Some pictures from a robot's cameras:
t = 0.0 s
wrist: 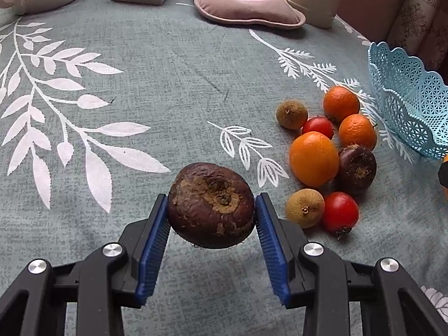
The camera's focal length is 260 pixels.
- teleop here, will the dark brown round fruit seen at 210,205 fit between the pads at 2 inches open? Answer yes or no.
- Yes.
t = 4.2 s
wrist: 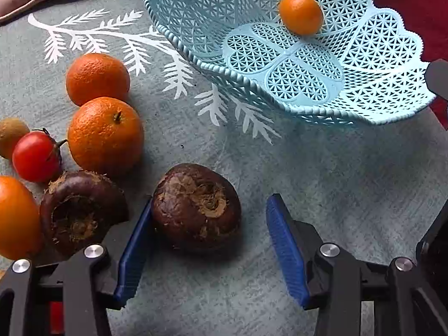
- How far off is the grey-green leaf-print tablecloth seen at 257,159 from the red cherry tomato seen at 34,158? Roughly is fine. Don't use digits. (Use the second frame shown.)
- Five inches.
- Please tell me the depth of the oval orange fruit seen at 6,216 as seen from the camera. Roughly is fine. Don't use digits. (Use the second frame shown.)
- Three inches.
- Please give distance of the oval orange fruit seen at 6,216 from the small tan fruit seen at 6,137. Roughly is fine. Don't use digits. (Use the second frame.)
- Two inches.
